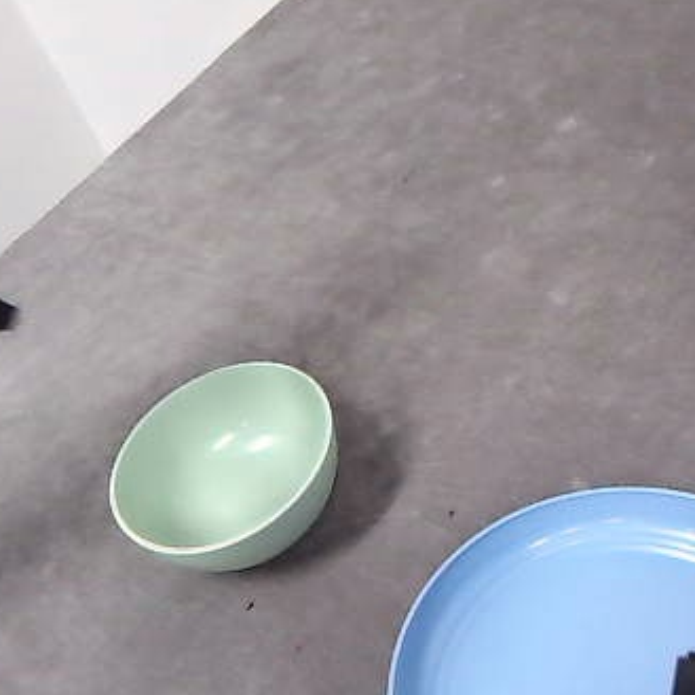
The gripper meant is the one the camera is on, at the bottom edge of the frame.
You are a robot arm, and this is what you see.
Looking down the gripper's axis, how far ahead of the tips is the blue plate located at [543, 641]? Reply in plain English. Along where the gripper points, the separation between its tips and the blue plate located at [543, 641] is 27.9 centimetres.
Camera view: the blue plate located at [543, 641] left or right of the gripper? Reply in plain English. To line up with the blue plate located at [543, 641], the gripper must shift right.
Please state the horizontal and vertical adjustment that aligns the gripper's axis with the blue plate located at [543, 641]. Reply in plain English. The in-plane displacement from the gripper axis to the blue plate located at [543, 641] amounts to 10.3 centimetres right and 16.9 centimetres down.
